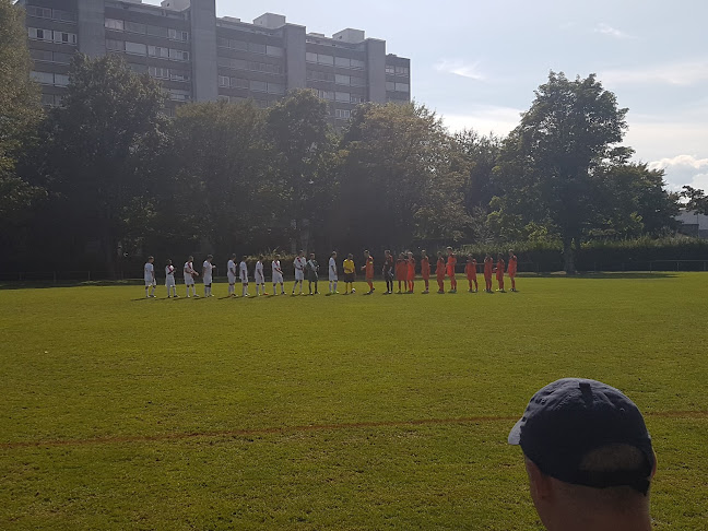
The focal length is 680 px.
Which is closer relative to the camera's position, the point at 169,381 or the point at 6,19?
the point at 169,381

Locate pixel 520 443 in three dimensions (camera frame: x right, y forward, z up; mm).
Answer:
(459, 1877, -489)

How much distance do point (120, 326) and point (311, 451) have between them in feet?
42.1

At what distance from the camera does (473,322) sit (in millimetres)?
18141

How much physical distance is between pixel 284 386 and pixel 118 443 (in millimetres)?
3072

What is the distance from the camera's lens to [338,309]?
23.2 meters

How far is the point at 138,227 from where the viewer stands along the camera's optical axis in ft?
195

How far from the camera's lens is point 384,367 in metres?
11.3

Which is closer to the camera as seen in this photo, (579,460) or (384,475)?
(579,460)

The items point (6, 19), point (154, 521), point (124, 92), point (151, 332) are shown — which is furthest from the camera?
point (124, 92)

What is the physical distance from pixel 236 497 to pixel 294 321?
13.4m

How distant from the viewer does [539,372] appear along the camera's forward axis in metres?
10.5

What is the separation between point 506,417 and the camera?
309 inches

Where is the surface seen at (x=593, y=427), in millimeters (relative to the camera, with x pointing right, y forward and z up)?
(624, 1772, -422)

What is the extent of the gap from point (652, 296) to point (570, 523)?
27510 mm

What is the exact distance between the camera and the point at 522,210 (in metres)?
63.7

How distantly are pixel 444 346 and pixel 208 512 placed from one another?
8632 mm

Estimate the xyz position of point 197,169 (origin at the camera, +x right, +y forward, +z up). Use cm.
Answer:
(-1429, 6212, 871)

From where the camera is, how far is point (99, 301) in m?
28.9

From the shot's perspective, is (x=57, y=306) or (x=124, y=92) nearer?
(x=57, y=306)

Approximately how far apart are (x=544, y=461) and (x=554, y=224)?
64450 millimetres

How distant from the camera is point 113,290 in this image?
129 feet

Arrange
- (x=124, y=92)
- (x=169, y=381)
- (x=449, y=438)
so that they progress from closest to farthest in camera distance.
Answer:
(x=449, y=438) → (x=169, y=381) → (x=124, y=92)
